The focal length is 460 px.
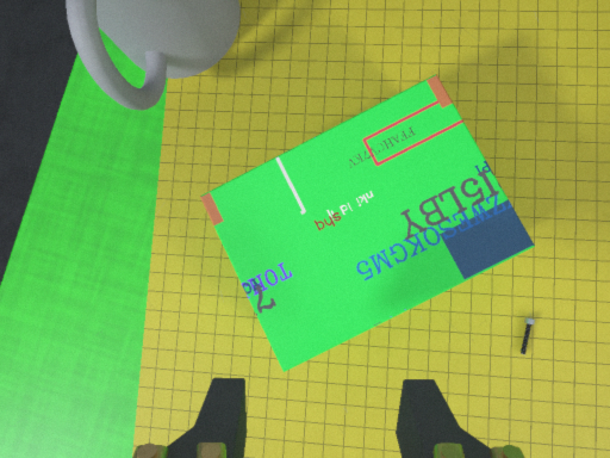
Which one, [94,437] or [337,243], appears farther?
[94,437]

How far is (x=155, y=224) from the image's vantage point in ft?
0.819

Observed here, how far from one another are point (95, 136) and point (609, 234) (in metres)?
0.279

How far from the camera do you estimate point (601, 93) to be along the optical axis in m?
0.236

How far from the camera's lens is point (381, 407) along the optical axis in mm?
230

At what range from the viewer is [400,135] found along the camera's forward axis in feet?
0.637

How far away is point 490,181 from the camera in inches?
7.45

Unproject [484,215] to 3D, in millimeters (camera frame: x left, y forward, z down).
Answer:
(-74, 188, -6)

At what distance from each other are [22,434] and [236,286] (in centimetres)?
14.1

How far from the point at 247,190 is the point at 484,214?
0.100 m

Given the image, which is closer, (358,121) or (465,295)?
(358,121)

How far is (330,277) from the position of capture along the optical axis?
0.626 ft

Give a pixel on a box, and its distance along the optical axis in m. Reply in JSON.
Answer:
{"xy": [363, 222], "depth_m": 0.192}

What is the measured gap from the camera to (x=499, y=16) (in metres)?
0.245

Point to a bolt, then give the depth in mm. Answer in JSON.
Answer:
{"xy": [527, 334], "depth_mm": 225}

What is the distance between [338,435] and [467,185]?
13.9 cm

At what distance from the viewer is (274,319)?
0.627ft

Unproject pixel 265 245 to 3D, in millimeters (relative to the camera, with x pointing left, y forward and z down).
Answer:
(17, 195, 7)
